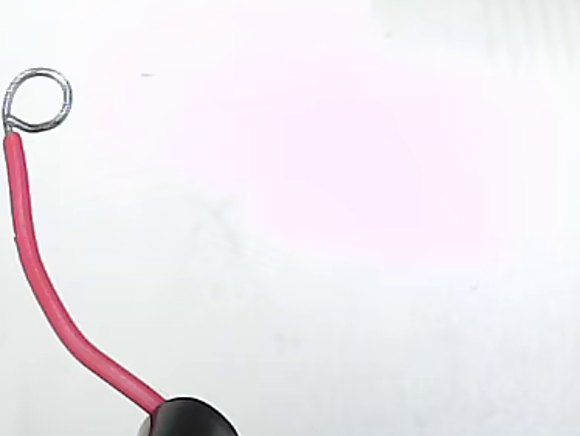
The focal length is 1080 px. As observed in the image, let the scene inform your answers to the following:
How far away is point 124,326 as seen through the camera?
0.16m

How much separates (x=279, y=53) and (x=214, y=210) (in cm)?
3.1

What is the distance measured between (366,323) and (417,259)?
13 millimetres

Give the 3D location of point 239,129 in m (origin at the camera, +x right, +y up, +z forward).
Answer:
(-0.008, 0.015, 0.177)

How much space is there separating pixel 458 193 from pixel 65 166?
0.07 meters

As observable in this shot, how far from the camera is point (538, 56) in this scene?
18.4 cm

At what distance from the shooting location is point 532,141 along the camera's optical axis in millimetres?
178

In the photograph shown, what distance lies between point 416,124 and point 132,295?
0.180 feet

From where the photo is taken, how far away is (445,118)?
0.18 metres

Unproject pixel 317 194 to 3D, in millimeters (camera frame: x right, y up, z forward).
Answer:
(4, 4, 173)

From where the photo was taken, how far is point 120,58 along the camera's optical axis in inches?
7.18

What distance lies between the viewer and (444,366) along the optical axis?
0.16 metres

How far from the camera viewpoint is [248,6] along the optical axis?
0.19 meters

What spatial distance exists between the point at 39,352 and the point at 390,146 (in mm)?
66

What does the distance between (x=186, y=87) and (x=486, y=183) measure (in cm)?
5.3

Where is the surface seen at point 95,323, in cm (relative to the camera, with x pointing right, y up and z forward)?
(-3.0, -1.6, 16.4)

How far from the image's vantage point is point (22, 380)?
0.16 metres

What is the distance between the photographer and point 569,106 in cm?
18.1
